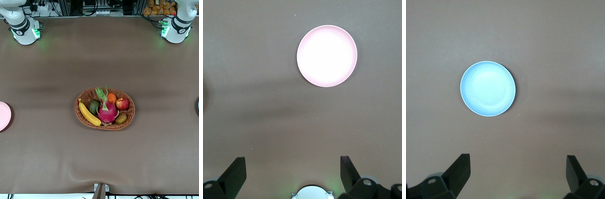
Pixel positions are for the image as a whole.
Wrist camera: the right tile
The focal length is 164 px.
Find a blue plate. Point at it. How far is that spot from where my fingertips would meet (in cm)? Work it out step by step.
Where the fingertips would meet: pixel (518, 164), depth ~ 16.4 cm
Blue plate: pixel (488, 88), depth ~ 59.9 cm
Ahead = object depth - fingertip depth = 59.9 - 16.4 = 43.5 cm
Right of the fingertips ~ -13.7 cm
Down from the fingertips ~ -11.4 cm
Distance = sqrt(ahead**2 + right**2 + down**2) = sqrt(43.5**2 + (-13.7)**2 + (-11.4)**2) = 47.0 cm
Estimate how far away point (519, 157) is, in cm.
65.8
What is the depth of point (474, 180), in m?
0.682
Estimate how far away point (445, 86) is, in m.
0.606
